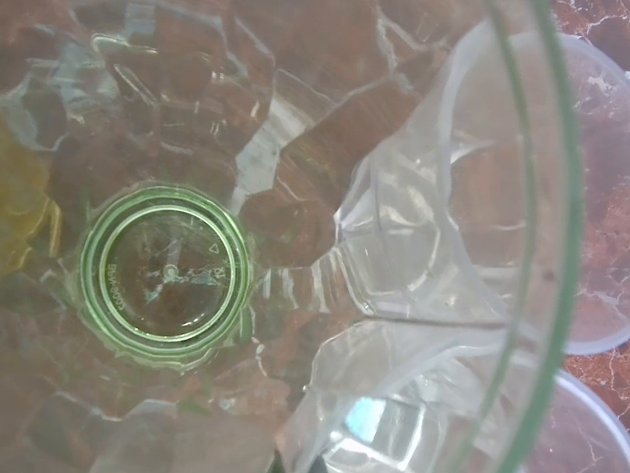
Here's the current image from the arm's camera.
1. what depth is point [34, 44] at
Tell me briefly.
6.2 inches.
2. At what distance from the camera does point [267, 290] appear? Tell me briefly.
6.7 inches, roughly.
3. Estimate how far from the lens point [154, 98] is. Tell me briefly.
Roughly 6.7 inches.
4. camera to point [187, 339] distance pls
Tell me briefly.
About 6.1 inches.
